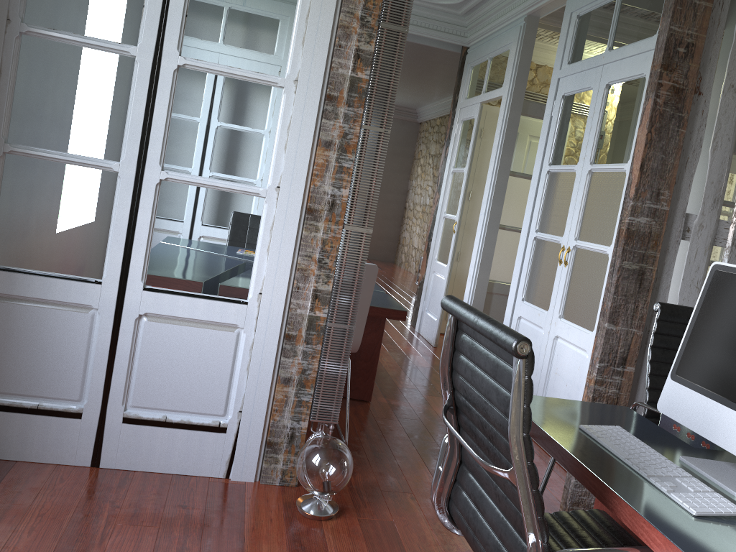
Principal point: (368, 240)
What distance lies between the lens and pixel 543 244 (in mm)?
3976

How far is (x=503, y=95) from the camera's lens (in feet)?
16.3

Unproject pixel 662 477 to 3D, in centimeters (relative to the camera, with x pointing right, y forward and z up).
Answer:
(63, 137, -51)

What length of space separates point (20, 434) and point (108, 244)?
31.2 inches

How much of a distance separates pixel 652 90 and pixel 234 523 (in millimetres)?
2347

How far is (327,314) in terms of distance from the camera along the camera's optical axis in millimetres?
2556

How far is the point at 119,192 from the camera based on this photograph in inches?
93.8

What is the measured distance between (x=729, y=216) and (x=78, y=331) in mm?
5263

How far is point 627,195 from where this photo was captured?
2.69 metres

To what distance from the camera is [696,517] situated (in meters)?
1.21

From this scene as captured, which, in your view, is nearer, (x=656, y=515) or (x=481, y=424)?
(x=656, y=515)

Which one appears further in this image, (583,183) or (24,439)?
(583,183)

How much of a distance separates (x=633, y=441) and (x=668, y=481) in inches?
8.1

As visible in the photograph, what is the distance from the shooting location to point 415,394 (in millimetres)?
4153

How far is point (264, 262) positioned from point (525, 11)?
3320 mm

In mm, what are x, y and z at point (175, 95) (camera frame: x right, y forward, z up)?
(-725, 2400, 545)

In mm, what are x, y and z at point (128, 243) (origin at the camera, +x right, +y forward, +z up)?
(-907, 2409, -11)

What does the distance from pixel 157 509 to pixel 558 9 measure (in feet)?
14.6

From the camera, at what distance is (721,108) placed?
273 cm

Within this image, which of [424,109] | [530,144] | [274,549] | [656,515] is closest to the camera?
[656,515]

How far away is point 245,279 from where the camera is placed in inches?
99.2

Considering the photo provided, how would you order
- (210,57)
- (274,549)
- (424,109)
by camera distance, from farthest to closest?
(424,109), (210,57), (274,549)
